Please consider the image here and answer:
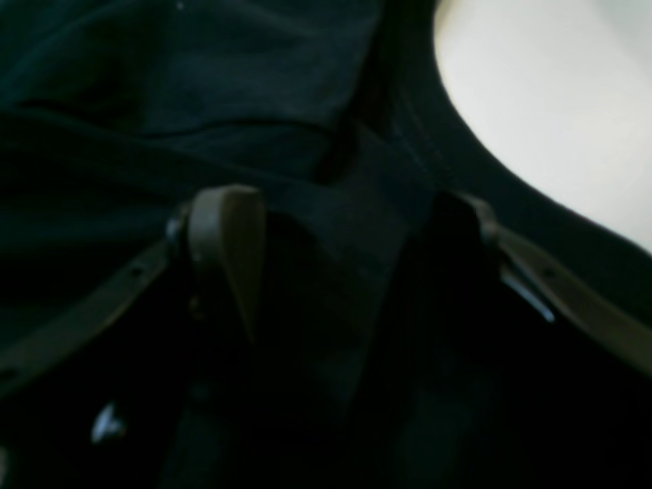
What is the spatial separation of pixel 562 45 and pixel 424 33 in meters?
0.057

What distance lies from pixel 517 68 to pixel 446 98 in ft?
0.129

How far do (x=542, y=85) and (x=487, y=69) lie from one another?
0.022 metres

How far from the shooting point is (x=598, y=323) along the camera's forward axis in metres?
0.059

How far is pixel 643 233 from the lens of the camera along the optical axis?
0.378 ft

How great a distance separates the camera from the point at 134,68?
137mm

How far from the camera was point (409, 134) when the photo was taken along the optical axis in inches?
4.84

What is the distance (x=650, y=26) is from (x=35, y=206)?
240mm

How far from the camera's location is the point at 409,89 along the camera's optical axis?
129mm

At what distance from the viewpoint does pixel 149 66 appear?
0.138 m

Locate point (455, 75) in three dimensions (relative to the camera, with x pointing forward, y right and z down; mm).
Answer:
(144, 51, -67)

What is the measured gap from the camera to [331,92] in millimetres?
124

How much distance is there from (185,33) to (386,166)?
9.3cm

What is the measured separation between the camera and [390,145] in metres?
0.123

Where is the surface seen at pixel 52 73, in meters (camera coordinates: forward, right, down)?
(0.130, -0.092, -0.058)

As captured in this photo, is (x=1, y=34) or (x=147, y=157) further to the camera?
(x=1, y=34)

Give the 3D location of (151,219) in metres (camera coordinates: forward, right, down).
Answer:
(0.121, -0.055, -0.008)

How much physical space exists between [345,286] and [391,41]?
0.097 meters

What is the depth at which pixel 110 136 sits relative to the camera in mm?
125

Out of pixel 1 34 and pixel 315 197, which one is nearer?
pixel 315 197
